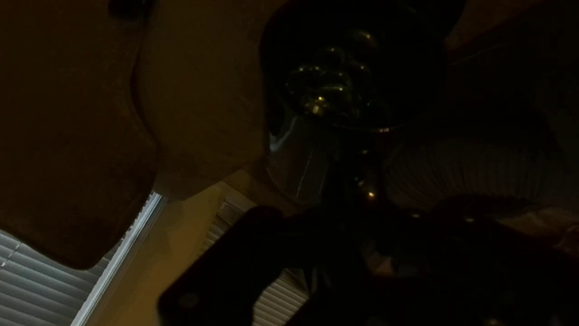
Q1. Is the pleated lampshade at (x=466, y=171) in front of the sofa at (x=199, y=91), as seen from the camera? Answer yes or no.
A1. No

